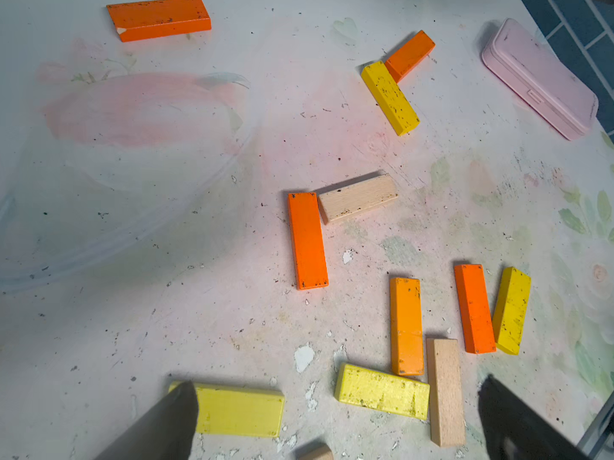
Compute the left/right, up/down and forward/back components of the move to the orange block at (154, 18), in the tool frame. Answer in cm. left by 18.3 / up by 12.6 / forward by 27.7
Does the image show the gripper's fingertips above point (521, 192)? no
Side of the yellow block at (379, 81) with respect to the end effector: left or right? right
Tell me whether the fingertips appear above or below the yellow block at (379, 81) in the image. below
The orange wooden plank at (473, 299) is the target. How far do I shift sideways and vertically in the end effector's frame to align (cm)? right by 14.7 / down by 12.8
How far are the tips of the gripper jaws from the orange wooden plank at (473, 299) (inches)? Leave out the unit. 10.5
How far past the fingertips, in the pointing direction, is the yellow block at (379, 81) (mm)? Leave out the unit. 320
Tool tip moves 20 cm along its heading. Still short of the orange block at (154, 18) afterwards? yes
